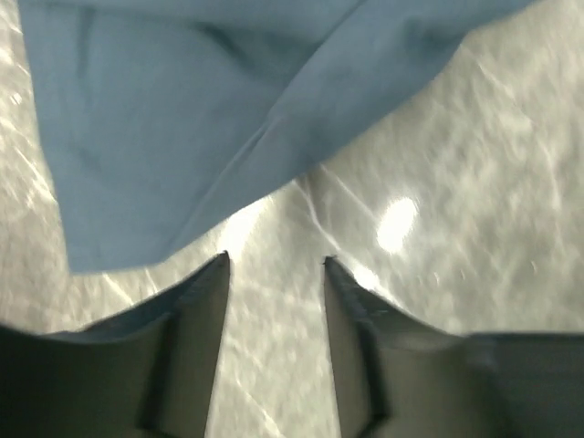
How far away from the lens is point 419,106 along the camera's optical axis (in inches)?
8.29

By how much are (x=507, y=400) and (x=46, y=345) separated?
0.159ft

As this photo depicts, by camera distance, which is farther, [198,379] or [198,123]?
[198,123]

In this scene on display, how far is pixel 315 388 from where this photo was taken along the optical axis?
25.7 cm

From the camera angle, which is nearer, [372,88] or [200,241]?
[372,88]

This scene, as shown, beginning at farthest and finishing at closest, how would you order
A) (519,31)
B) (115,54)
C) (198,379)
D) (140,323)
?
(115,54) > (519,31) > (198,379) > (140,323)

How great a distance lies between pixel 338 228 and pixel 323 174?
0.118 feet

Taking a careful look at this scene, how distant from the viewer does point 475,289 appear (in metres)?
0.231

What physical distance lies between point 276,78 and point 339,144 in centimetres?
5.5

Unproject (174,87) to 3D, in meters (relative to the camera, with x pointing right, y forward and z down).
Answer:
(-0.072, 0.222, -0.084)

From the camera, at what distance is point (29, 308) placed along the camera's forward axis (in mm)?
267

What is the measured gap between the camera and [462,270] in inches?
9.01

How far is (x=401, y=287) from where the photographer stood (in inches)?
9.25

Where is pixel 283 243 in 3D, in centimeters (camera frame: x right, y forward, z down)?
(-0.5, 23.6, 1.4)

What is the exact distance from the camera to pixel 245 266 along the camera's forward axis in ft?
0.796

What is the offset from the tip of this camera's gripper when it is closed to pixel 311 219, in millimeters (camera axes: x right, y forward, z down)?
(19, 82, -19)

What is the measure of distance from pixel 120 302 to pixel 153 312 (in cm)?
19.8

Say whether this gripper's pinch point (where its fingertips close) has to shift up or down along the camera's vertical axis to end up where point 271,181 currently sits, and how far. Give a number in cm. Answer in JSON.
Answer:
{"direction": "up", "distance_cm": 4.3}

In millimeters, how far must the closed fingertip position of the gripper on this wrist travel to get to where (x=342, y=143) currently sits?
103

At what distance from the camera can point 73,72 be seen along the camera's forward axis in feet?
0.741

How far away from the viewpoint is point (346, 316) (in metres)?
0.090

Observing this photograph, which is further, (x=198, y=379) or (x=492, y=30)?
(x=492, y=30)

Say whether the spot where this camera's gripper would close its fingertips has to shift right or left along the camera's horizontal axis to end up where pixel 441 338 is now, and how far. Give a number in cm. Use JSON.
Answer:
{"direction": "right", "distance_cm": 3.3}

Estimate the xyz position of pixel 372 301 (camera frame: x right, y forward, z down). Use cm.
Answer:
(2.2, 9.6, 2.2)

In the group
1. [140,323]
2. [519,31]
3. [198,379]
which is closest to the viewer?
[140,323]

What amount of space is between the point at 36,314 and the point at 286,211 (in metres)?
0.207

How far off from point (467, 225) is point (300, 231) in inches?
4.13
